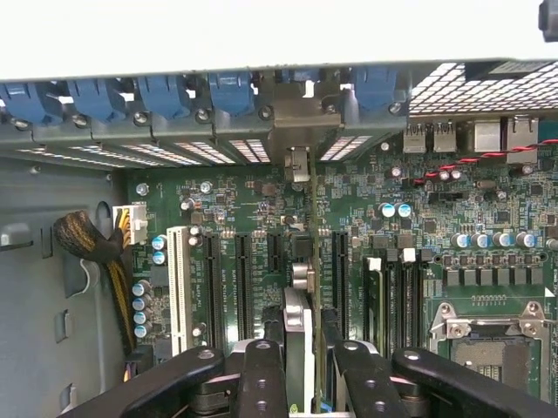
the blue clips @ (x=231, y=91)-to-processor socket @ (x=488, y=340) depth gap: 11.9 cm
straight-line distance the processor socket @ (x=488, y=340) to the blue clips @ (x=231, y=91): 22.2 cm
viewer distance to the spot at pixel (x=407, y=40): 6.7 cm
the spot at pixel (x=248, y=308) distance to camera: 22.1 cm
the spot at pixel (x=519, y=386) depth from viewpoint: 21.8 cm
